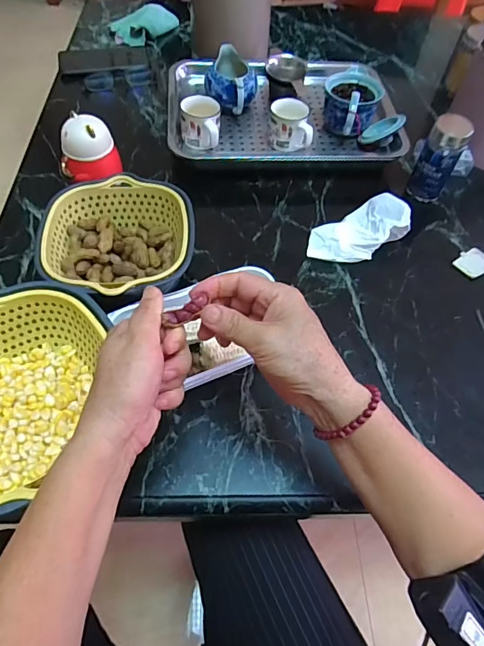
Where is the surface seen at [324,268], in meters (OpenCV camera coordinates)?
(0.107, -0.071, 0.570)

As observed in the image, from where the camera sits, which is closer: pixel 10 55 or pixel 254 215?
pixel 254 215

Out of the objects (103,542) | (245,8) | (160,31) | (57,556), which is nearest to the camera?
(57,556)

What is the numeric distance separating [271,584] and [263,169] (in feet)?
1.80

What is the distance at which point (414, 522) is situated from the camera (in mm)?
310

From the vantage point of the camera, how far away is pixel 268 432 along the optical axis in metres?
0.45

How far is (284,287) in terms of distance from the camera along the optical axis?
1.060ft

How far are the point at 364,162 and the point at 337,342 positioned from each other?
0.33 meters

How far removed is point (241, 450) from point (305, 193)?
39.5 centimetres

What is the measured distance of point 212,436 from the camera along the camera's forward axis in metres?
0.44

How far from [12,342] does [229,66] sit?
547 mm

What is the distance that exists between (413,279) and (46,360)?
0.45 m

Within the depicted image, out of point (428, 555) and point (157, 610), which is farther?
point (157, 610)

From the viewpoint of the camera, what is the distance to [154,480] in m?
0.41

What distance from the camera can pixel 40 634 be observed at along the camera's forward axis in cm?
24.3

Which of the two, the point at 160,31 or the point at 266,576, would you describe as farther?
the point at 160,31

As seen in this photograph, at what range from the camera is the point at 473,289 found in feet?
1.87

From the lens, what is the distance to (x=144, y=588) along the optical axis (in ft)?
2.58

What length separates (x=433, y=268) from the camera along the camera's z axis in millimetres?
579

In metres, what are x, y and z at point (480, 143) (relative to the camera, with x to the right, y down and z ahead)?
(0.376, -0.283, 0.694)

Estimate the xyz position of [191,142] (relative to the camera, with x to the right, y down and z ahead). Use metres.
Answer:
(-0.074, -0.260, 0.637)

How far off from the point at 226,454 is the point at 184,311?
0.579 feet

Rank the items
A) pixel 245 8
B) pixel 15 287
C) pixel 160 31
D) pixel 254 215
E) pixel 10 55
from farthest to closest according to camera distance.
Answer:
pixel 10 55, pixel 160 31, pixel 245 8, pixel 254 215, pixel 15 287
